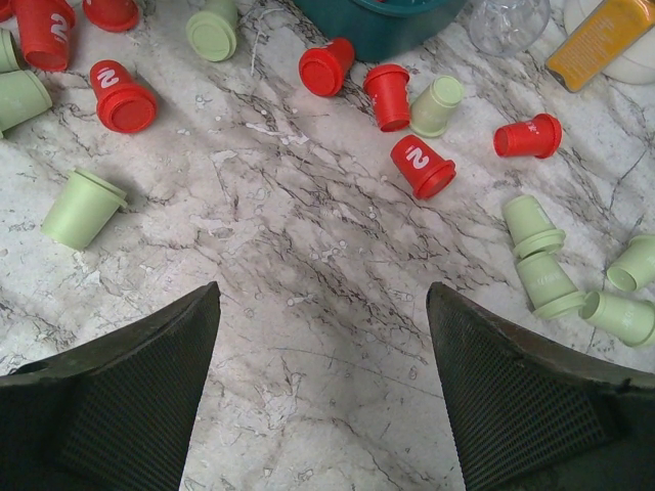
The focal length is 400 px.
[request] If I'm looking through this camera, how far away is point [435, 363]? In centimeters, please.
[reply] 26.9 centimeters
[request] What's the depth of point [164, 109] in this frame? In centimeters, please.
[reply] 28.6 centimeters
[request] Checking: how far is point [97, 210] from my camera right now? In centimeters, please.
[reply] 23.0 centimeters
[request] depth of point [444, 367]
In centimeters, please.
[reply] 12.7 centimeters
